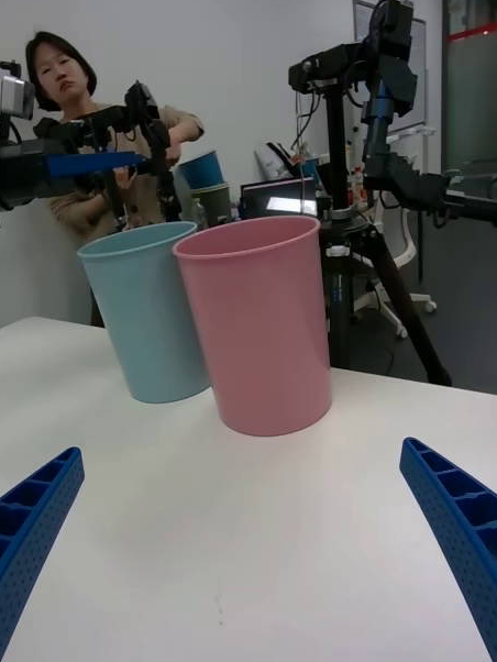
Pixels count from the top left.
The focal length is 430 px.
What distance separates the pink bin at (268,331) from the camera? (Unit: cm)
around 43.9cm
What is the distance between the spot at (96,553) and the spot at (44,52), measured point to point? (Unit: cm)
around 150.8cm
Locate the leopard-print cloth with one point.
leopard-print cloth not visible
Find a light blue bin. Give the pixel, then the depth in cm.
(150,319), 54.5cm
